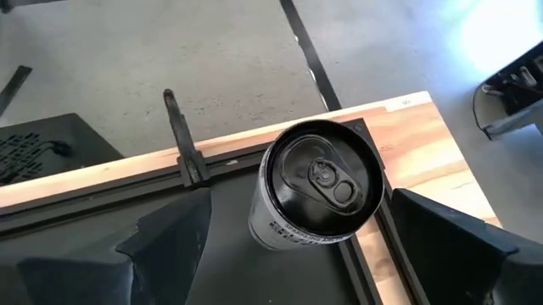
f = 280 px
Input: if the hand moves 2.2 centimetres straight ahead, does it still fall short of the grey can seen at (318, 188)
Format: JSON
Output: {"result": false}
